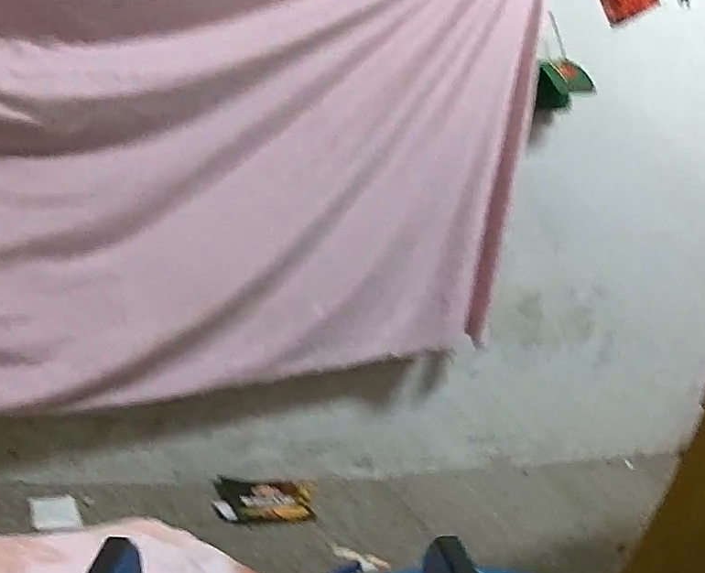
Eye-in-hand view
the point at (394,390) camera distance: 1357 mm
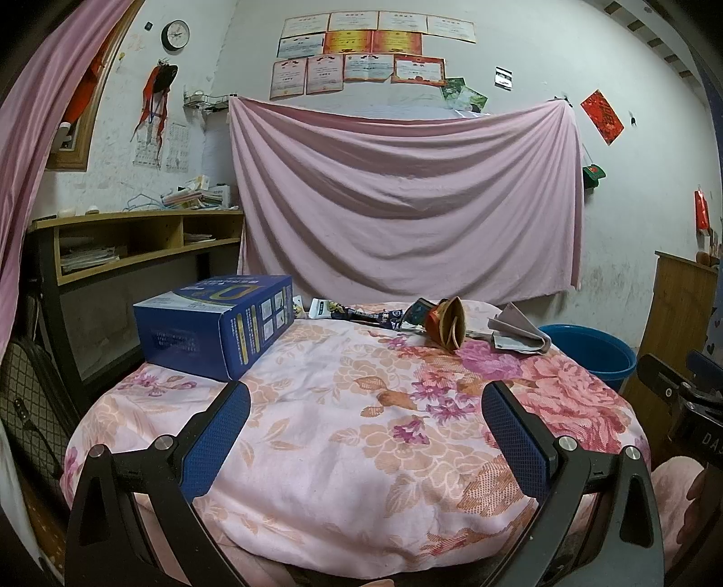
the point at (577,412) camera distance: 179 mm
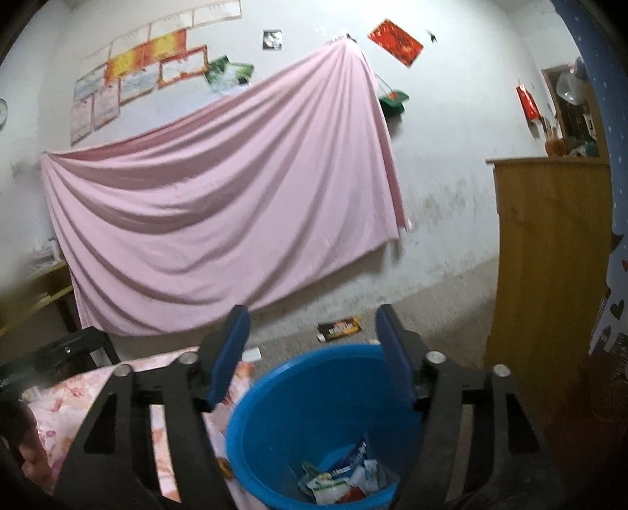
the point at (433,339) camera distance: 915 mm
